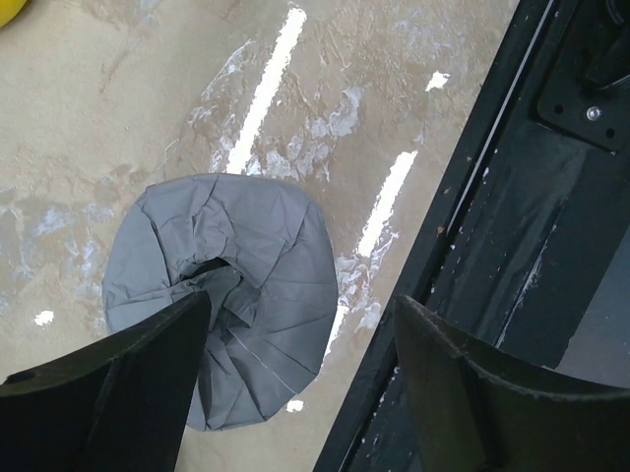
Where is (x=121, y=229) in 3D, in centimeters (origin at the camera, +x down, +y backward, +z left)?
(-0.4, -15.7, 8.2)

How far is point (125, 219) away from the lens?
6.15 inches

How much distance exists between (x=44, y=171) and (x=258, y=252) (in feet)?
0.650

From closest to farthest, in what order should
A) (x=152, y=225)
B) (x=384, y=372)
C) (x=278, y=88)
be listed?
(x=152, y=225) < (x=278, y=88) < (x=384, y=372)

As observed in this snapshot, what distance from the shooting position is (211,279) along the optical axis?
0.171m

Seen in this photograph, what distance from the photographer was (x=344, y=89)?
260 mm

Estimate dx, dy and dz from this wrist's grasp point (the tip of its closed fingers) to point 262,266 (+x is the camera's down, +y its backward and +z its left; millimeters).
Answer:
(-13, -10, 16)

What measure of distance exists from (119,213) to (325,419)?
0.211 m

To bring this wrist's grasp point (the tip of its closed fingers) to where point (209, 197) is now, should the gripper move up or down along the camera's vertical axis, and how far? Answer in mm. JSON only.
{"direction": "up", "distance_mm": 41}

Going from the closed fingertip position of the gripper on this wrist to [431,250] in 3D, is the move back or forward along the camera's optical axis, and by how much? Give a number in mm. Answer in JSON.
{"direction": "forward", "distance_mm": 127}

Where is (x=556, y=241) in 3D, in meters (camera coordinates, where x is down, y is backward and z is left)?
(0.002, -0.270, -0.167)

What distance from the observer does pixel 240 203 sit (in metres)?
0.155

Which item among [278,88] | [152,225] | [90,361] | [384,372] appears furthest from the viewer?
[384,372]

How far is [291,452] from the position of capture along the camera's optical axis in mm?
290

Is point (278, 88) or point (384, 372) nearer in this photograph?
point (278, 88)

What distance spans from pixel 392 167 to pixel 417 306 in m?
0.161

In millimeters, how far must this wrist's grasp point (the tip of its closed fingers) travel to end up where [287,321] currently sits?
19

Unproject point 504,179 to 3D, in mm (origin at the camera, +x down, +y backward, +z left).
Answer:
(-42, -268, -129)

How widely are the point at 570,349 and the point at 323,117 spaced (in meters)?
0.247

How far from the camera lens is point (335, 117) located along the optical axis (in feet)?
0.859

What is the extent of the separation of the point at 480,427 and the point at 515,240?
0.232 meters

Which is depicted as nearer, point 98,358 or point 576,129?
point 98,358

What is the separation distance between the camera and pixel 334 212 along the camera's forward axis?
27.0 centimetres

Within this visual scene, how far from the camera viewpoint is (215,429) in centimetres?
16.2

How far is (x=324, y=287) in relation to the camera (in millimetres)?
163

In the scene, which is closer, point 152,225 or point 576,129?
point 152,225

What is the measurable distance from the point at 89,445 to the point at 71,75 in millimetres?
264
